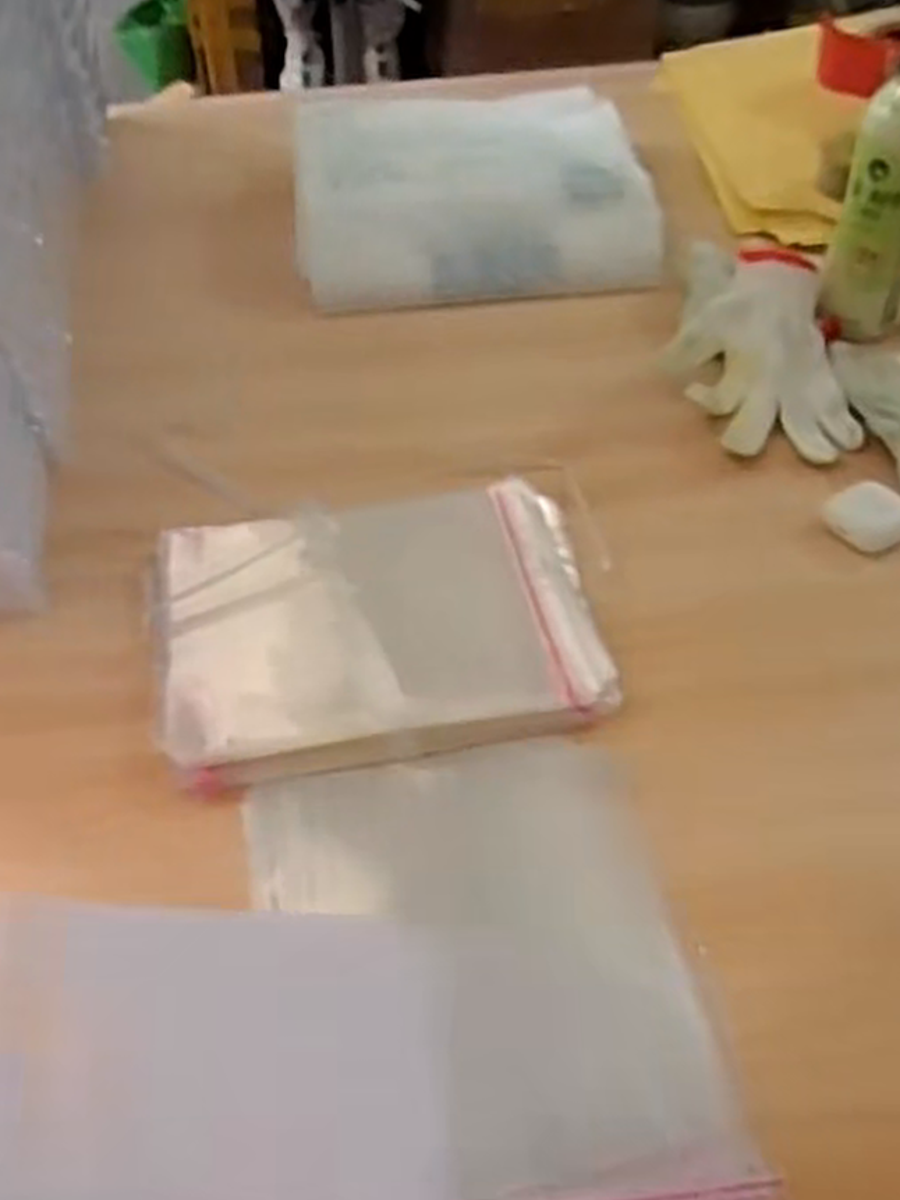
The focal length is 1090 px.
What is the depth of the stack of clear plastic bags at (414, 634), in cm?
67.2
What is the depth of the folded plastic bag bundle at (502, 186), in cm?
98.3
